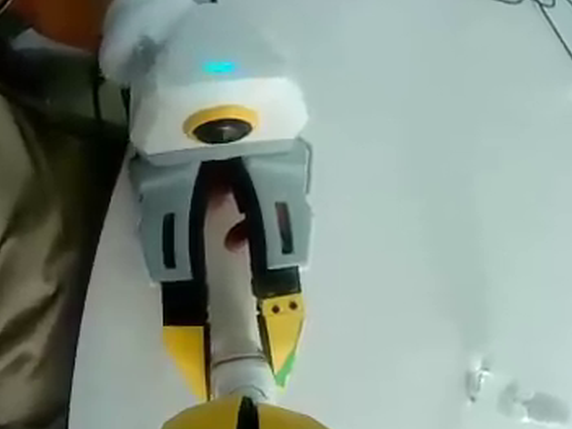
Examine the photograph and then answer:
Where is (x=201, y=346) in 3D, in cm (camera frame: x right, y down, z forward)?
(-4.0, 6.4, 15.4)

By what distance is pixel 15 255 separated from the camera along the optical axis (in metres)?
0.200

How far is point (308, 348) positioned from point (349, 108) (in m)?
0.190

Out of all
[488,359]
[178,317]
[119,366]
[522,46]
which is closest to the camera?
[178,317]

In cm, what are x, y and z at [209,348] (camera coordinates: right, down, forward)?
(-3.8, 6.7, 16.2)

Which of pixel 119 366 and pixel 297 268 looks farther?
pixel 119 366

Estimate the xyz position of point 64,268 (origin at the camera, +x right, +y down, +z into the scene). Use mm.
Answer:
(-175, 41, 231)

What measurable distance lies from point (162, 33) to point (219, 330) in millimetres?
186

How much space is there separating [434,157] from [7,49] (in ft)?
1.646

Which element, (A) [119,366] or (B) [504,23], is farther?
(B) [504,23]

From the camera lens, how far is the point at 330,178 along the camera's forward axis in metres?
0.258

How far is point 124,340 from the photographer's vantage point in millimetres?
207

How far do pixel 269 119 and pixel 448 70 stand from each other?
28.6 centimetres

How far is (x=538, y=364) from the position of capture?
0.274m

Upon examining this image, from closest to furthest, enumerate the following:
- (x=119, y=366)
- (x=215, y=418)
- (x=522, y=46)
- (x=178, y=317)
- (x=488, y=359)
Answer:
1. (x=215, y=418)
2. (x=178, y=317)
3. (x=119, y=366)
4. (x=488, y=359)
5. (x=522, y=46)

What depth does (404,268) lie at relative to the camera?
10.15 inches

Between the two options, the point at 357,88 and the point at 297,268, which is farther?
the point at 357,88

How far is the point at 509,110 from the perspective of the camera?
0.322 m

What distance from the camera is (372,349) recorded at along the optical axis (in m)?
0.241

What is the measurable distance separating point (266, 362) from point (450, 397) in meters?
0.202

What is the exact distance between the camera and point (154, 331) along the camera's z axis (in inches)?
8.36

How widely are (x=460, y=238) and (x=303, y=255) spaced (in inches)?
7.00

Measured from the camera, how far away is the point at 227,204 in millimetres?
235
